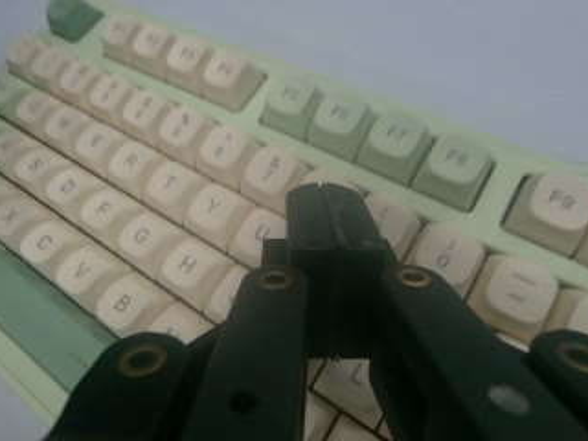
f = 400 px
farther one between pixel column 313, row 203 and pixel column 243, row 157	pixel column 243, row 157
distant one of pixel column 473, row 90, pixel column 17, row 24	pixel column 17, row 24
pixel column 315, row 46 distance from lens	20.0cm
